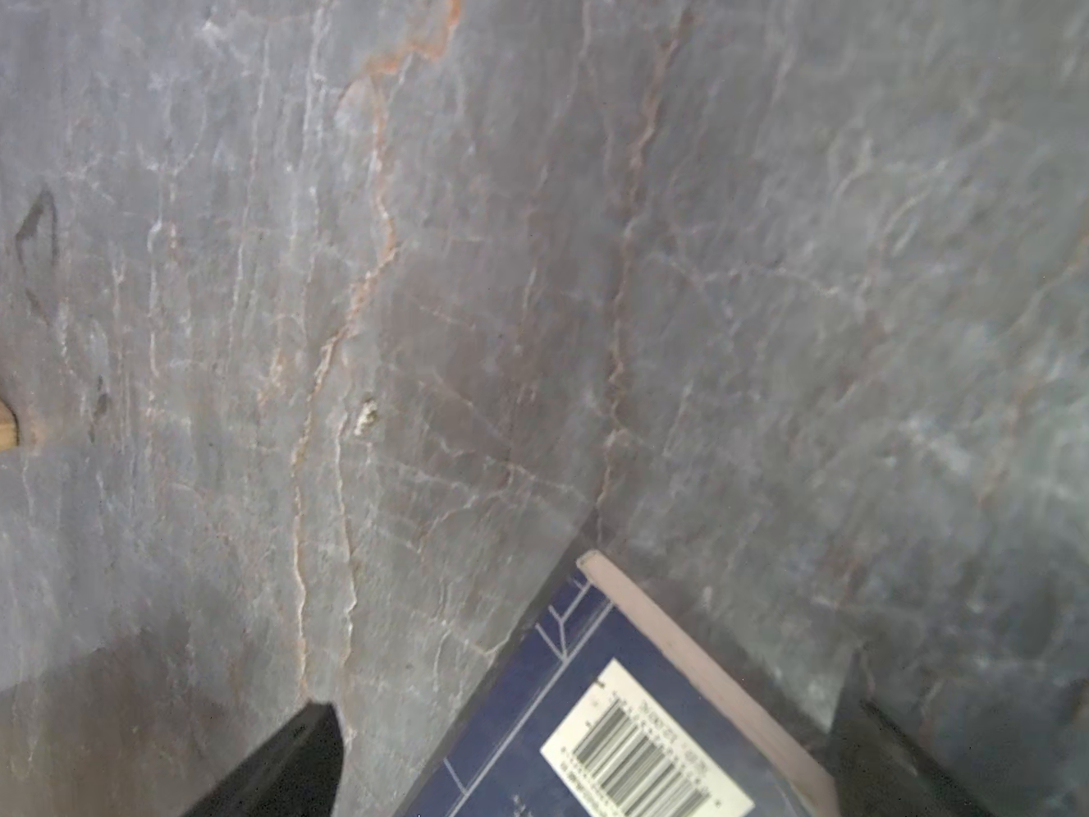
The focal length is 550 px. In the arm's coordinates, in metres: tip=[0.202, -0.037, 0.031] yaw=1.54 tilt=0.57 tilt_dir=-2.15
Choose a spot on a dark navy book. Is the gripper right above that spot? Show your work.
Dark navy book: pixel (606, 804)
Where the gripper would land: (626, 668)
Offset right in the picture: about -0.003 m
Offset up in the picture: about -0.030 m
Picture right, in the arm's axes = (cos(yaw), sin(yaw)) = (cos(1.54), sin(1.54)) = (0.031, 1.000)
Picture up, in the arm's axes = (-sin(yaw), cos(yaw)) = (-1.000, 0.031)
Move = offset right * picture right + offset up * picture up = -0.003 * (0.031, 1.000) + (-0.030) * (-1.000, 0.031) = (0.030, -0.004) m
Goal = tip + move = (0.202, -0.037) + (0.030, -0.004) = (0.232, -0.041) m
Distance to move = sqrt(0.030^2 + (-0.004)^2) = 0.030 m
Lined up (within 0.02 m)? 0.030 >= 0.02, so no
